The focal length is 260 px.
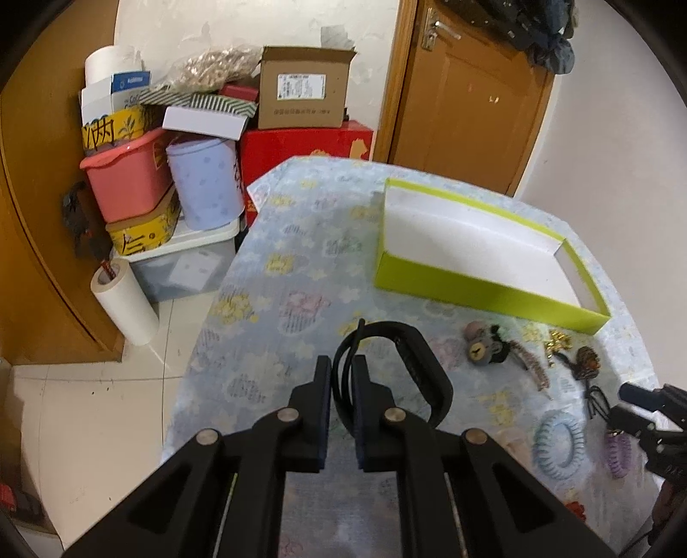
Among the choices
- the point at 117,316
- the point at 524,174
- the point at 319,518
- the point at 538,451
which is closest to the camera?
the point at 319,518

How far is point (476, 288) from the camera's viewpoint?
18.5cm

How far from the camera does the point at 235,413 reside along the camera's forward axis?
127 mm

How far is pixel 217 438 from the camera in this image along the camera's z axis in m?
0.060

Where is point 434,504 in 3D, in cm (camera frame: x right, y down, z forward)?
(2.0, 4.5, 4.0)

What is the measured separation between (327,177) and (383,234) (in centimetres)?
19.1

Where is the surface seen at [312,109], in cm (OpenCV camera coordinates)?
(-7.4, -51.2, 59.9)

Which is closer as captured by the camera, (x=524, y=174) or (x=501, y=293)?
(x=501, y=293)

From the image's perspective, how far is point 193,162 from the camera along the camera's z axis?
51.4 cm

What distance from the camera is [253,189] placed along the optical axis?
0.400 m

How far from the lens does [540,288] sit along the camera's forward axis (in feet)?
0.757

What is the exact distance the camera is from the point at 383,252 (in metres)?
0.183

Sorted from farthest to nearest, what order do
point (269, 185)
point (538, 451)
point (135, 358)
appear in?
1. point (135, 358)
2. point (269, 185)
3. point (538, 451)

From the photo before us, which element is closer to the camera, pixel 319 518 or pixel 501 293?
pixel 319 518

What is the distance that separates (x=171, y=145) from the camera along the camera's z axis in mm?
491

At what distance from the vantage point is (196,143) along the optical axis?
0.489 metres

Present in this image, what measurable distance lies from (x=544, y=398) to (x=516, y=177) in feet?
4.787

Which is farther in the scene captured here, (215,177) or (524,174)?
(524,174)

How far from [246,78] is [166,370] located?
0.834m

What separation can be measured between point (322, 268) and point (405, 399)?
0.394 feet

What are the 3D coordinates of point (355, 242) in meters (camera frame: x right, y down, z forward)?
(0.015, -0.048, 0.240)

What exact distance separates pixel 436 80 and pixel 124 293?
3.957 ft

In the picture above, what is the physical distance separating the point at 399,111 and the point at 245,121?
0.589 m
